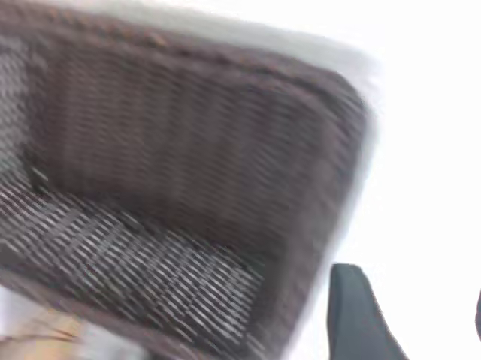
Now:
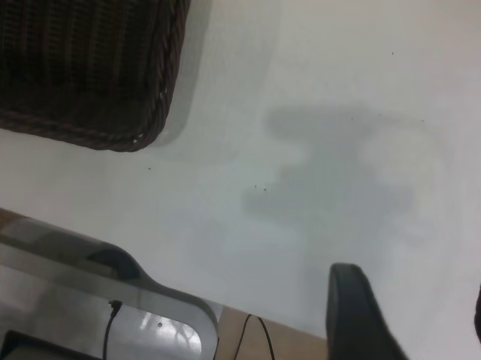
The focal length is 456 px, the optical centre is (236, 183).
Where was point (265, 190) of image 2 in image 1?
out of view
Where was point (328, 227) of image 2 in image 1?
out of view
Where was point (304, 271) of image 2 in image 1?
out of view
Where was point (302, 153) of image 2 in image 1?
out of view
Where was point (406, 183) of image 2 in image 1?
out of view
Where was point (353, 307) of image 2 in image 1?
on the gripper
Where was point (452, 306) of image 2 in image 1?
out of view
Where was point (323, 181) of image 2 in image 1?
out of view
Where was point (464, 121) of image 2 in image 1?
out of view
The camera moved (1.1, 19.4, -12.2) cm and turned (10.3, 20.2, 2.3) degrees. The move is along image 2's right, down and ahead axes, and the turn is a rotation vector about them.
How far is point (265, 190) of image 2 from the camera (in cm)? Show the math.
In image 1: out of view, so can't triangulate
Estimated depth ~ 45.6 cm
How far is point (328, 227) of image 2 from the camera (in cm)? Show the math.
In image 1: out of view, so can't triangulate
Estimated depth ~ 45.9 cm
